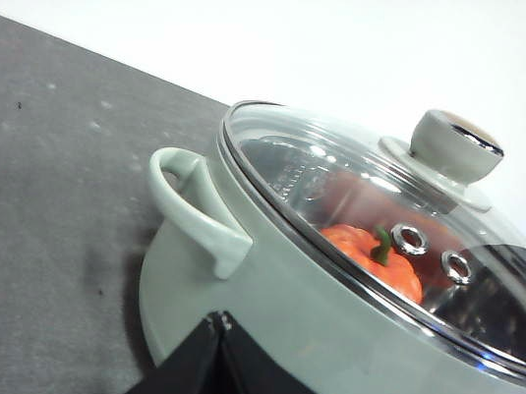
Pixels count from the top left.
Looking down the gripper's axis, the fingertips are behind the lid knob by 11.6 cm.
From the wrist cam's viewpoint, getting the tool on the lid knob means going up.
The side-to-side move that centers the gripper on the lid knob is 11.8 cm to the right.
